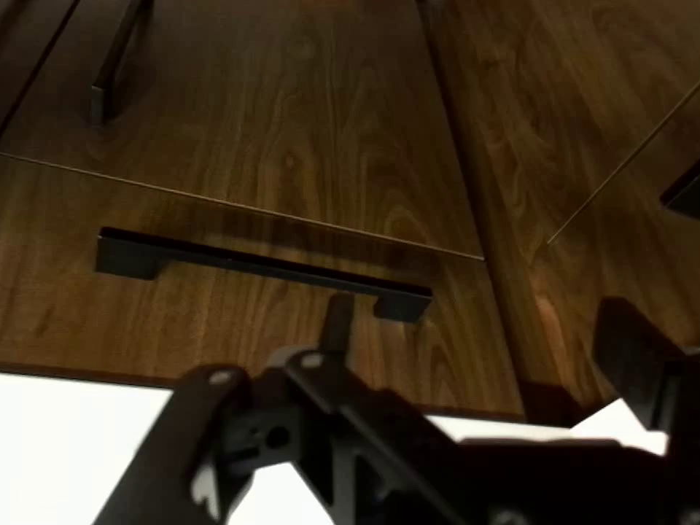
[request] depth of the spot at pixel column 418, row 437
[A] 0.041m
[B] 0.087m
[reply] B
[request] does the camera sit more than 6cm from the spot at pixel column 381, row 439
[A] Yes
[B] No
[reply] A
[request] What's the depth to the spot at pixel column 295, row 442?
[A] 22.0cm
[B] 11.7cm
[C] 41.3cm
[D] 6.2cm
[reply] B
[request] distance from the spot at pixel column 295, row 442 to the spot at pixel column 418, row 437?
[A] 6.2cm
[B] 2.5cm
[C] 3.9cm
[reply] C
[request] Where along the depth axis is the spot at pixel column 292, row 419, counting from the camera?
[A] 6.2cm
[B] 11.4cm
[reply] B
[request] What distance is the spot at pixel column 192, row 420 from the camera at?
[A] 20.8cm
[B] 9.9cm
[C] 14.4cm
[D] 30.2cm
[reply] B
